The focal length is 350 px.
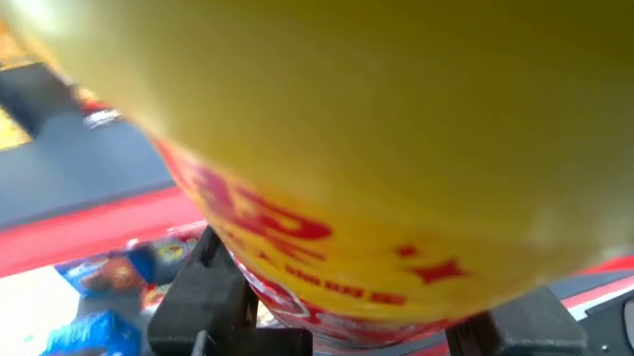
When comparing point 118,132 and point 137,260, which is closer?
point 118,132

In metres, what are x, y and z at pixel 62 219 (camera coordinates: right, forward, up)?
(-0.199, 0.266, -0.033)

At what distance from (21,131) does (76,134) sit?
4.2cm

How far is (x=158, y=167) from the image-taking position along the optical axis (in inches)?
11.60

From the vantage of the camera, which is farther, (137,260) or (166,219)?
(137,260)

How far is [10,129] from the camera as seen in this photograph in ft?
0.996

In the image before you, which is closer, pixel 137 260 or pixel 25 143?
pixel 25 143

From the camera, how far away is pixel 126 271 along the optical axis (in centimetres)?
54.9

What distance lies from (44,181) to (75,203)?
44 millimetres

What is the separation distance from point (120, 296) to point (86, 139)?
0.383 meters

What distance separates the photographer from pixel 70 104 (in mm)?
350

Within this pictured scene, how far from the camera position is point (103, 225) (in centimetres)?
27.0

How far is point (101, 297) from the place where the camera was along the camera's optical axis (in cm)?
58.5

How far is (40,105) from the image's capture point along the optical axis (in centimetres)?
35.3

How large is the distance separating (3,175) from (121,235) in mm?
125

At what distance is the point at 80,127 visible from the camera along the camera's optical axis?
0.329m

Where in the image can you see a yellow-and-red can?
[378, 146]

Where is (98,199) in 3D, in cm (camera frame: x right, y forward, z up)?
(-17.6, 27.5, -1.7)
